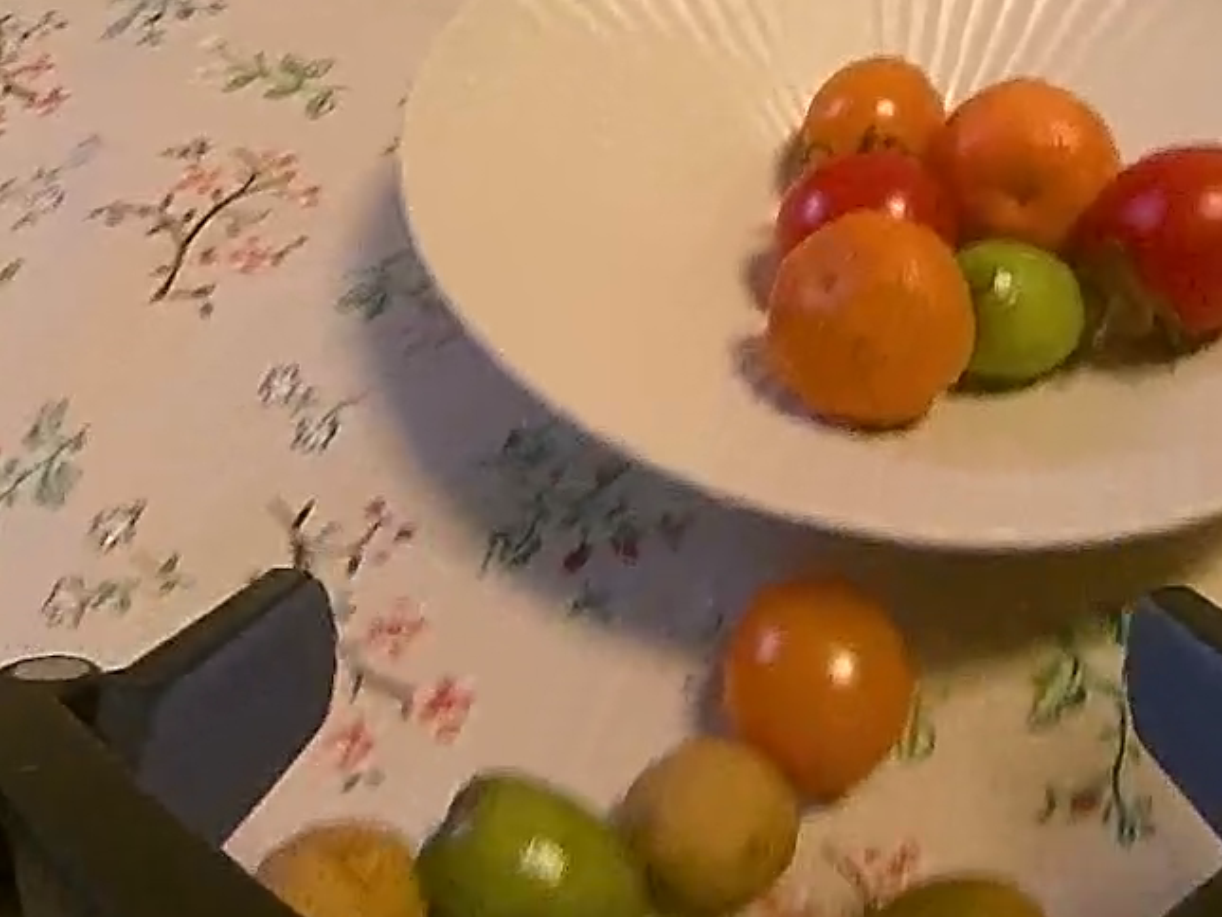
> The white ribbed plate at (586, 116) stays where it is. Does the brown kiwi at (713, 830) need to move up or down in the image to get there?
up
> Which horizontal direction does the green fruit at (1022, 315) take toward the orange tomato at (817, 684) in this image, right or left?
left
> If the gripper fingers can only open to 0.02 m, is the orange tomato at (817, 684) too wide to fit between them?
yep
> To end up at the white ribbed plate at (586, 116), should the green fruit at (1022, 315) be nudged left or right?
left
